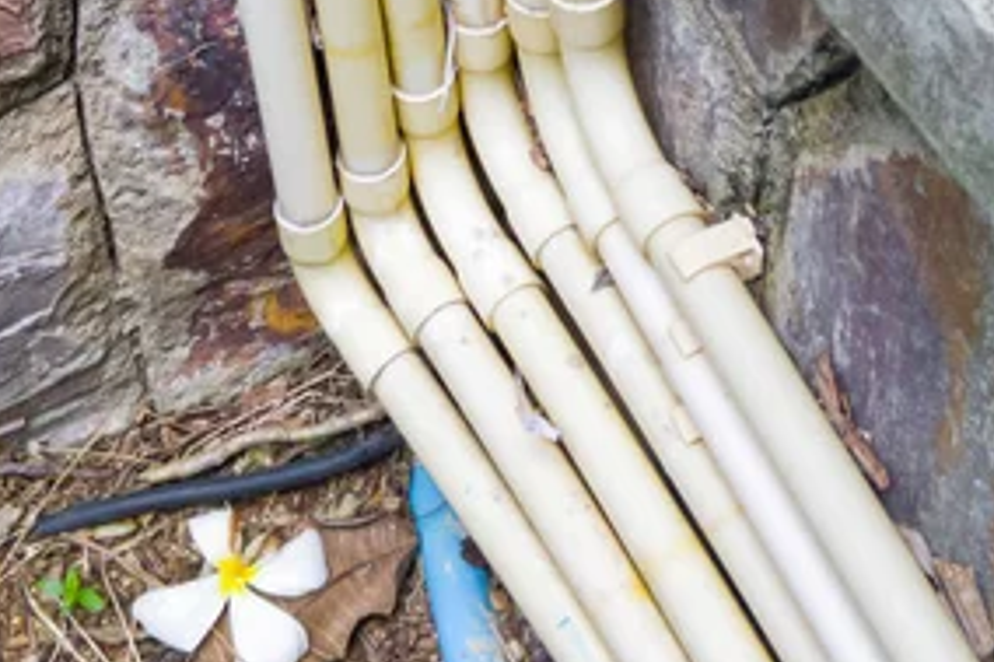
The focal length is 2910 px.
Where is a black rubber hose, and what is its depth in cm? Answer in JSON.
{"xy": [225, 485], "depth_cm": 131.1}
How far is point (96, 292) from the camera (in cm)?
124.5
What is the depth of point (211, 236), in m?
1.25
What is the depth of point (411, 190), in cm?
118.0
